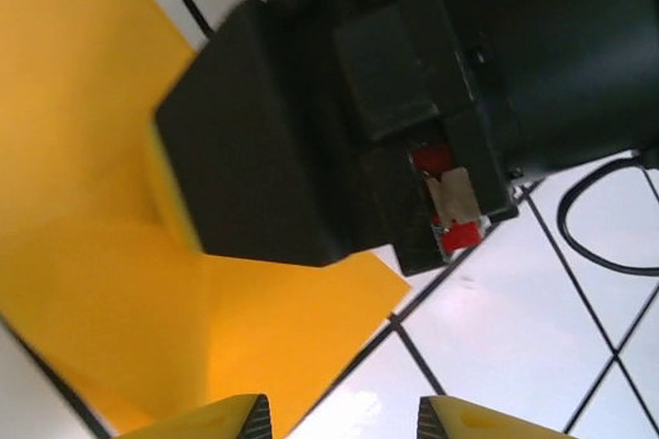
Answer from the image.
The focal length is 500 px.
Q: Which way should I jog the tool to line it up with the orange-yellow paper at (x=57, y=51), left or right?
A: From the hand's current position, the orange-yellow paper at (x=57, y=51) is to the left.
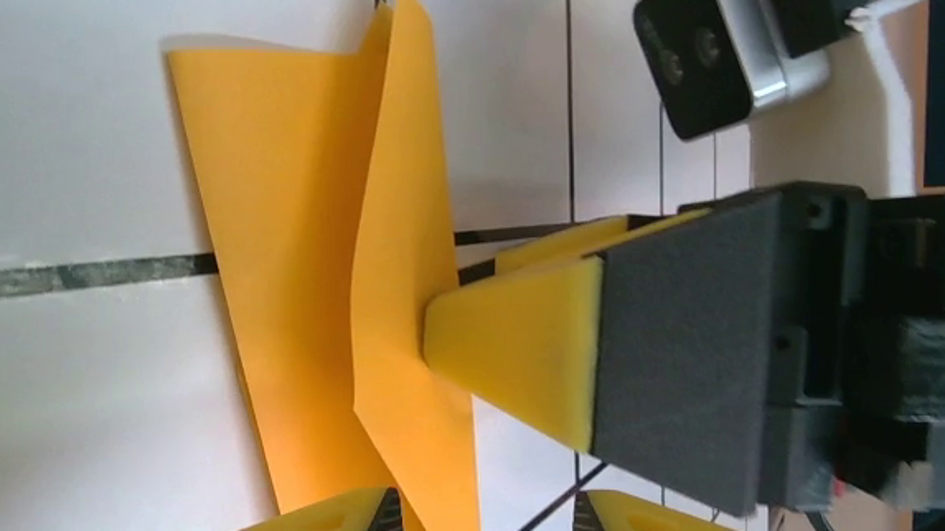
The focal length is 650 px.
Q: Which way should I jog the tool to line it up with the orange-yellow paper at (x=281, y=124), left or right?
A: From the hand's current position, the orange-yellow paper at (x=281, y=124) is to the left.
